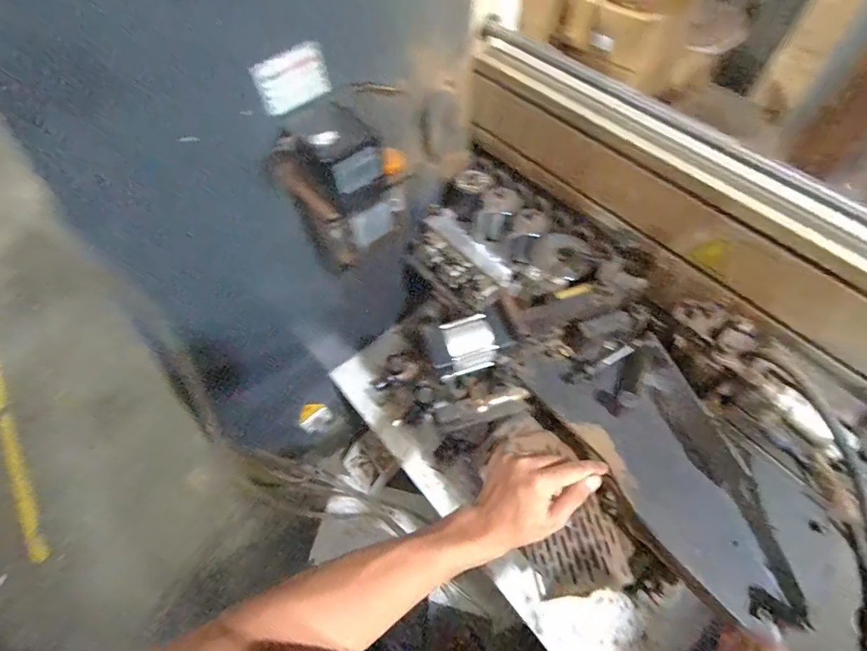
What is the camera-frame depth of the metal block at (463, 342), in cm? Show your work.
Edge pixels: (427, 355), (508, 330)
Actual size parallel to the image plane ≈ 13.0 cm
Size in pixels = √((508 - 427)² + (355 - 330)²) = 85 px
Focal length ≈ 420 px
Distance = focal length · actual size / size in pixels = 420 · 13.0 / 85 = 64.2 cm
